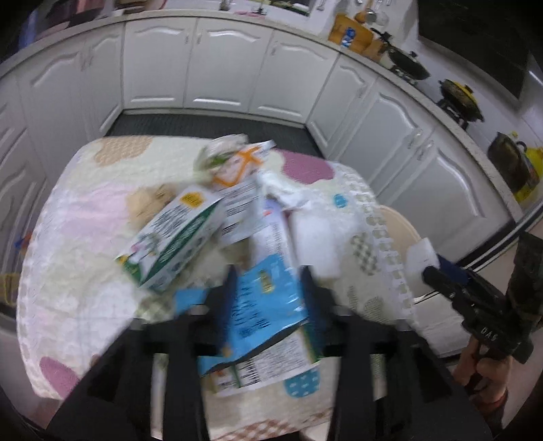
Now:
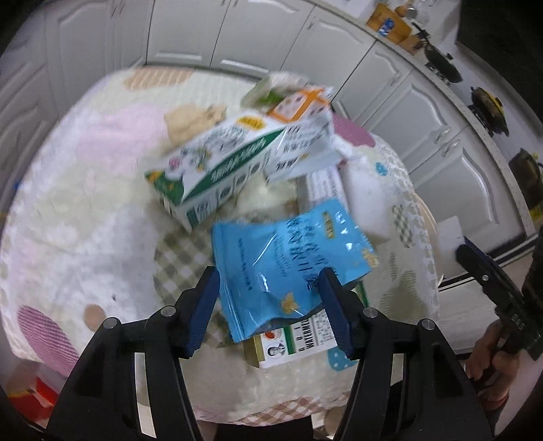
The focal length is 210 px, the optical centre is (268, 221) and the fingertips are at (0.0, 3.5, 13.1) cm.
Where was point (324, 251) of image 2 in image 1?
[260, 306]
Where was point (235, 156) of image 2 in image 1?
[179, 236]
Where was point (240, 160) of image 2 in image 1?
[183, 240]
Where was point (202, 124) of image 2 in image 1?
[154, 206]
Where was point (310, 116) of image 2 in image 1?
[247, 178]
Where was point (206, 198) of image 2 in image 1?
[162, 275]
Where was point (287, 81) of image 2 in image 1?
[222, 148]
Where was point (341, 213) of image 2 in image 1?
[278, 269]
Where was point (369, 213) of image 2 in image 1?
[315, 256]
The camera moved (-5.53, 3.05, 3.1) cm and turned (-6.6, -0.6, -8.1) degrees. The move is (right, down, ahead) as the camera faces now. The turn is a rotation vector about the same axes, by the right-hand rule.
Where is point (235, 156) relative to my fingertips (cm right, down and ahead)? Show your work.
Same point in image 1: (179, 236)
Lens distortion: too large to triangulate
Depth by eye ≈ 14.7 cm
Right of the camera ≈ -2.4 cm
Down from the camera ≈ -4.8 cm
From the fingertips = (right, down, depth) - fingertips = (-2.4, -4.8, 14.7) - (0.0, 3.5, 13.1) = (-2.4, -8.3, 1.6) cm
Between the fingers? no
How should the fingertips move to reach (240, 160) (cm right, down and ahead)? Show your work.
Same point in image 1: (183, 240)
Lens distortion: too large to triangulate
Depth by eye ≈ 14.9 cm
Right of the camera ≈ -2.1 cm
Down from the camera ≈ -4.5 cm
From the fingertips = (right, down, depth) - fingertips = (-2.1, -4.5, 14.9) - (0.0, 3.5, 13.1) = (-2.1, -8.0, 1.8) cm
Between the fingers? no
